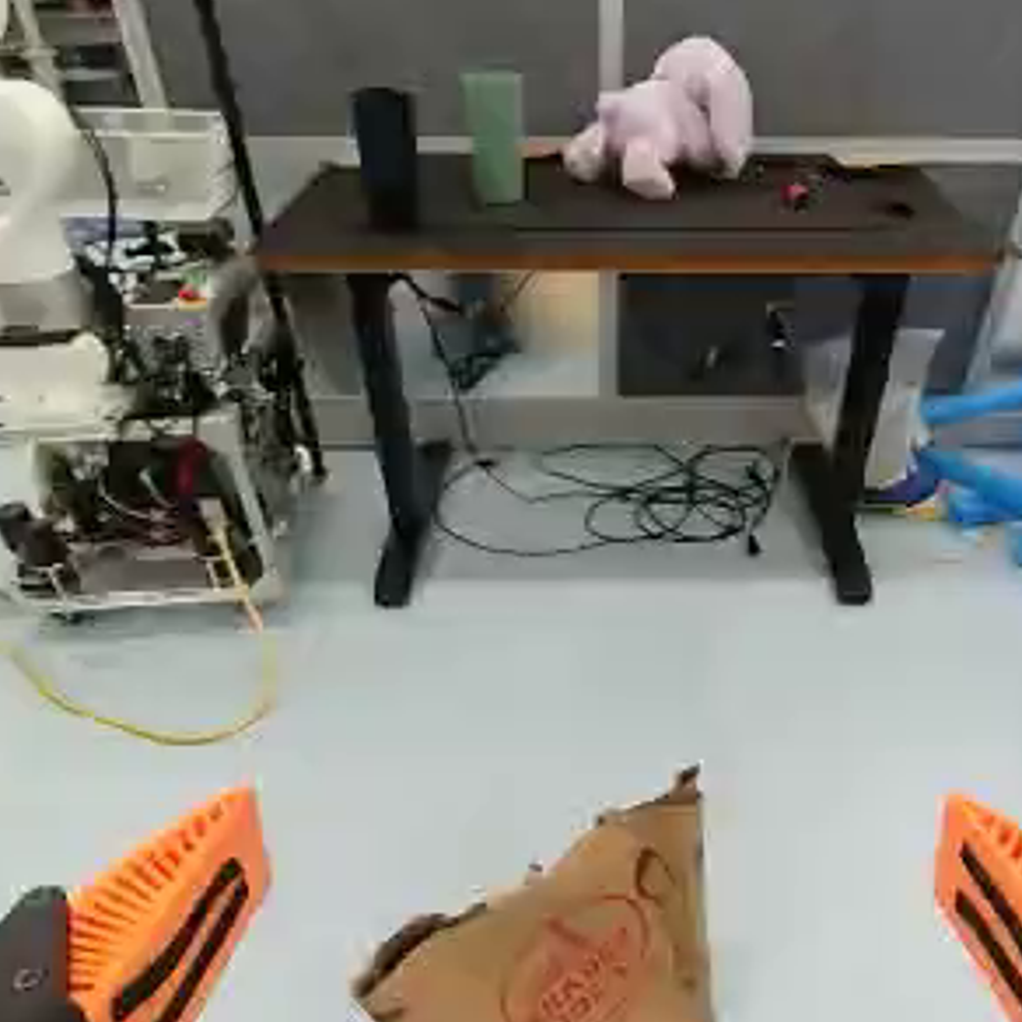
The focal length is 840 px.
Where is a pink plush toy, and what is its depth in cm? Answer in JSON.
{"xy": [670, 117], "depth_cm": 134.1}
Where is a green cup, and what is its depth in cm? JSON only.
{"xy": [495, 131], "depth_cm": 125.7}
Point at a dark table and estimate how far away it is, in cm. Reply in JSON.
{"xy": [764, 211], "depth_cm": 131.7}
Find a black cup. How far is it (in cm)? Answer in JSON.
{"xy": [386, 155], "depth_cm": 114.4}
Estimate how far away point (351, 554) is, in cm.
169.0
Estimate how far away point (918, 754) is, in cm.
130.2
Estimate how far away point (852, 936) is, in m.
1.072
